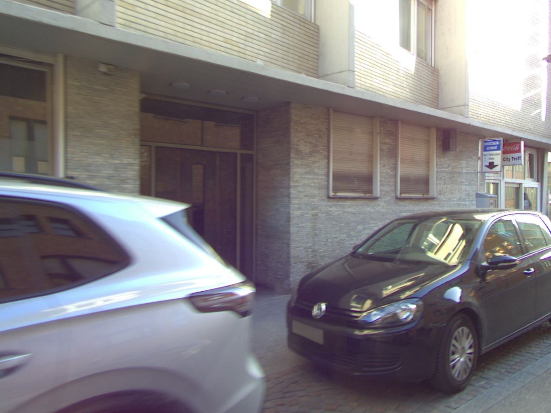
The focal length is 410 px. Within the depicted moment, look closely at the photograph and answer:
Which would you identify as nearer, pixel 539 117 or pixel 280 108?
pixel 280 108

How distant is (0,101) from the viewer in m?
4.75

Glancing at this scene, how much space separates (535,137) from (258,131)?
8049 mm

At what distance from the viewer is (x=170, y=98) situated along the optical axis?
250 inches

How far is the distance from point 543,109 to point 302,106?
9159 millimetres

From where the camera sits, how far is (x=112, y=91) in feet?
16.7

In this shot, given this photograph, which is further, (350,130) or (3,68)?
(350,130)

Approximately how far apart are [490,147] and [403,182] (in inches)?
96.6

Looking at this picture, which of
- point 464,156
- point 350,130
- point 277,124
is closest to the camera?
point 277,124

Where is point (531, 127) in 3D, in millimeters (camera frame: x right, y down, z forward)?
(7300, -2165, 11143)

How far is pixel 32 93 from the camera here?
5010 millimetres

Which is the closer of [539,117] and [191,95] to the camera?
[191,95]

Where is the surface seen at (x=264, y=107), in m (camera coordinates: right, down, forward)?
(-0.18, -1.67, 7.15)

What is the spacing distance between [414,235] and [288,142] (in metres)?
2.87

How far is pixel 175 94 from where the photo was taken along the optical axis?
640 cm

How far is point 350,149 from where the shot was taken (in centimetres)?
759

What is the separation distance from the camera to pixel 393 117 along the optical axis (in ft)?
26.3

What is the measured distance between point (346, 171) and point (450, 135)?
304 centimetres

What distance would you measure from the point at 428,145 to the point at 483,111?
2037 mm

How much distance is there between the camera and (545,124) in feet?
39.0

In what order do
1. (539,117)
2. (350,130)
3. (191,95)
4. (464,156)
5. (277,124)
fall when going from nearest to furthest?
1. (191,95)
2. (277,124)
3. (350,130)
4. (464,156)
5. (539,117)

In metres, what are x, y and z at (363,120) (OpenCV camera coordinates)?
(1.71, -1.58, 7.74)

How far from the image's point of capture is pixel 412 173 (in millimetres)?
8549
